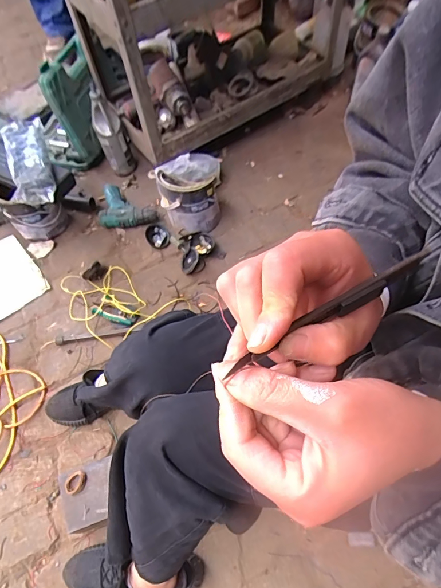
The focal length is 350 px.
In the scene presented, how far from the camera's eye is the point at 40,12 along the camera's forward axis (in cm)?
139.9

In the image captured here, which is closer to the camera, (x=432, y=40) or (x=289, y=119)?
(x=432, y=40)

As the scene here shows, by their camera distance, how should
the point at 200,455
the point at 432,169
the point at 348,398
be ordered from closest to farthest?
1. the point at 348,398
2. the point at 432,169
3. the point at 200,455

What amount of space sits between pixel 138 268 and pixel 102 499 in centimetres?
61.4

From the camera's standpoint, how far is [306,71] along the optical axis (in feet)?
4.410

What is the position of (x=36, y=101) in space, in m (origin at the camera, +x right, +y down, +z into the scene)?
(-0.590, -0.577, 1.319)

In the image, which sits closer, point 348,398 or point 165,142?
point 348,398

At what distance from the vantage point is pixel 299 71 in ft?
4.381

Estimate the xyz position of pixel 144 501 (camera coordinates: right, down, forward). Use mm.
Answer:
(-84, 228, 339)

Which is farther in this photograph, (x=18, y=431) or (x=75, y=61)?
(x=75, y=61)

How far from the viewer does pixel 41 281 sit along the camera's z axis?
3.326 ft

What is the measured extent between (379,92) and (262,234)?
78.4cm

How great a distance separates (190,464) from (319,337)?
0.219 m

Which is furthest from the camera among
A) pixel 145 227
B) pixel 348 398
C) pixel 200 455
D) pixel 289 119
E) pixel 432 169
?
pixel 289 119

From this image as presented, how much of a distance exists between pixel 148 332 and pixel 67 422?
50.7cm

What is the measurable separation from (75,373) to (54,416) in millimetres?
126

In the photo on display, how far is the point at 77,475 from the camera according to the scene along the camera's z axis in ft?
2.127

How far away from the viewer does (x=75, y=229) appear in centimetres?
111.4

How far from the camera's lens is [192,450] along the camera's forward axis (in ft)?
1.054

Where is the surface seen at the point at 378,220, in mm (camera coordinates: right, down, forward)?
(124, -50, 294)

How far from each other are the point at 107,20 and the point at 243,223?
53.1 centimetres

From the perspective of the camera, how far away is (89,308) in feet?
3.114

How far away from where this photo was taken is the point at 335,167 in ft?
4.081
